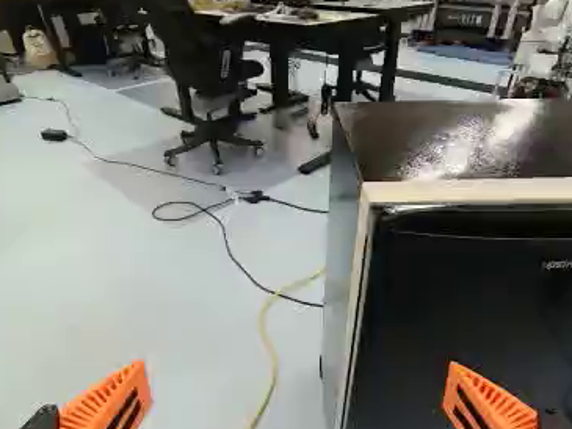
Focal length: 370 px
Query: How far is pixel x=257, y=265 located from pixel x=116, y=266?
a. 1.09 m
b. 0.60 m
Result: b
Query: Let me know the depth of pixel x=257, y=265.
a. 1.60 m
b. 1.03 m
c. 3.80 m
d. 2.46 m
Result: a
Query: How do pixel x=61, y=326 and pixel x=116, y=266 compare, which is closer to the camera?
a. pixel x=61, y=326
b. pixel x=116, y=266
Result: a
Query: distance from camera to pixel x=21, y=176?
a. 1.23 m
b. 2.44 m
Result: b
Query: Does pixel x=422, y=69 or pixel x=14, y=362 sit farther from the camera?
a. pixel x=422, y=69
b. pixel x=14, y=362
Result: a
